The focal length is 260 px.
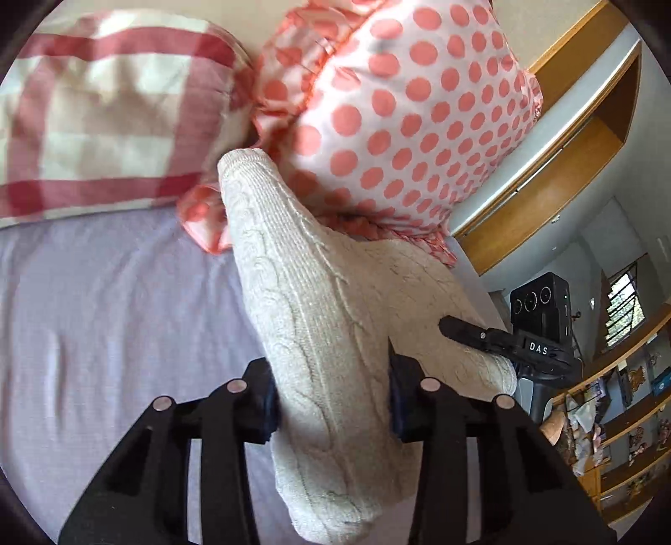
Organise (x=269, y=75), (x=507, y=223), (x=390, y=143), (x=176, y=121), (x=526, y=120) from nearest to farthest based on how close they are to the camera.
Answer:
(x=176, y=121), (x=269, y=75), (x=390, y=143), (x=526, y=120), (x=507, y=223)

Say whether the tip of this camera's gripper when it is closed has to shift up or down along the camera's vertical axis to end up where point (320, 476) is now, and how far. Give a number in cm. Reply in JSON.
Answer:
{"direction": "down", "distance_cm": 3.5}

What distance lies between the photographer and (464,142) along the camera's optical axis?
0.901 ft

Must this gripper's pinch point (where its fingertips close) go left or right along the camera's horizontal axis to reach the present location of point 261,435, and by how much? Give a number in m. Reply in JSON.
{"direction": "left", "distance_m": 0.022}

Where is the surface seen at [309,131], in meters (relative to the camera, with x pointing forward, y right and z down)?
(0.199, -0.021, -0.127)

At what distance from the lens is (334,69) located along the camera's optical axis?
0.581 ft

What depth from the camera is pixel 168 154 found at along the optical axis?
128 mm

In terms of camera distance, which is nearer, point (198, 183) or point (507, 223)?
point (198, 183)

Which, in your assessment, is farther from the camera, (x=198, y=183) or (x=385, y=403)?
(x=198, y=183)

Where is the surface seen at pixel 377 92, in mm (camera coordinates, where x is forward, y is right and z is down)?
(187, 39, -165)

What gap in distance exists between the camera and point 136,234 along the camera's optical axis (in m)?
0.151

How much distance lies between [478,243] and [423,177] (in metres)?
1.597

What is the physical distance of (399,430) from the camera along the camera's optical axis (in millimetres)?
71

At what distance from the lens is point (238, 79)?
0.442 ft

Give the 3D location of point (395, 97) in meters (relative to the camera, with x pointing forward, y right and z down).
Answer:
(0.194, 0.057, -0.167)

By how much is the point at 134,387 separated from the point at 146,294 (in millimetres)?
64

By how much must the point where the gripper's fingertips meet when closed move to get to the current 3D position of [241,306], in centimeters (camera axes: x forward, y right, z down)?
(5.2, -6.9, -1.2)

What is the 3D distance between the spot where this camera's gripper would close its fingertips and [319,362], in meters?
0.043

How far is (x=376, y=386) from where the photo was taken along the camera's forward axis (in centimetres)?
8.8

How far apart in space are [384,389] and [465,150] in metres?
0.334

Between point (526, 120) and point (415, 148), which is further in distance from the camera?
point (526, 120)

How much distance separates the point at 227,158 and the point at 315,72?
127mm

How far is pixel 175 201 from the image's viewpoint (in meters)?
0.176

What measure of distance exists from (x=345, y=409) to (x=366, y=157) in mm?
222

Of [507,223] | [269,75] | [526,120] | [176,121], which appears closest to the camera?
[176,121]

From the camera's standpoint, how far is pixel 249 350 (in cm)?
16.7

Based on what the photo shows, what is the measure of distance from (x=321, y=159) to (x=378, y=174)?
71mm
